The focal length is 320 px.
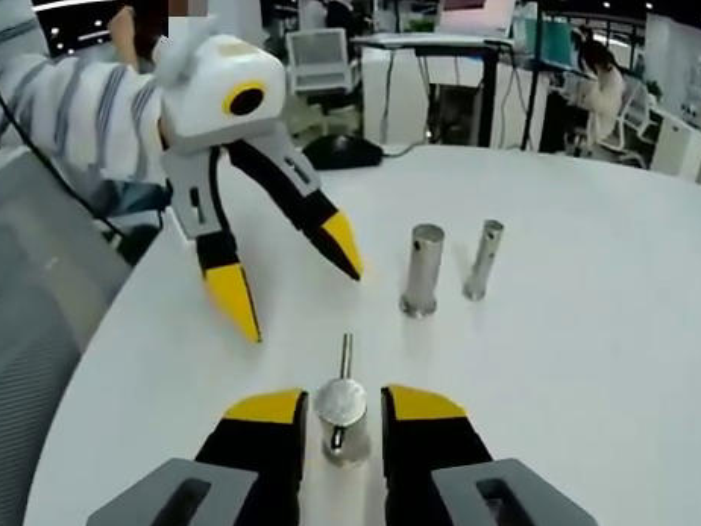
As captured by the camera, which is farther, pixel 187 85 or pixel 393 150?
pixel 393 150

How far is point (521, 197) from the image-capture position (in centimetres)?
34.1

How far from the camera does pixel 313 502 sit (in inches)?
4.99

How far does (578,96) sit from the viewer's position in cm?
143.5

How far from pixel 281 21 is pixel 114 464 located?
516.6 centimetres

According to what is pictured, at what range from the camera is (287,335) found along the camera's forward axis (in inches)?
8.22

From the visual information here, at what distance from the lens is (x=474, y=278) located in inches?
8.62

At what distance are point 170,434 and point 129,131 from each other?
22.4 cm

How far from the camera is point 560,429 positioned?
0.469ft

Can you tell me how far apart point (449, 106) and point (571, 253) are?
207.4 centimetres

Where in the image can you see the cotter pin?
(345, 355)

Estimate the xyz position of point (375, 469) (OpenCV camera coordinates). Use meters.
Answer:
(0.014, 0.106, 0.141)

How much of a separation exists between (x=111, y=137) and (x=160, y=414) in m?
0.217

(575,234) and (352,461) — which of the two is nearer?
(352,461)

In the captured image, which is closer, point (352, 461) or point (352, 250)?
point (352, 461)

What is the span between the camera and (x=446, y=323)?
21.2 cm

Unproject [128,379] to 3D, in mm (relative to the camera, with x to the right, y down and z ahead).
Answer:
(-152, 83, 173)

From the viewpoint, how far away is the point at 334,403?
107 millimetres
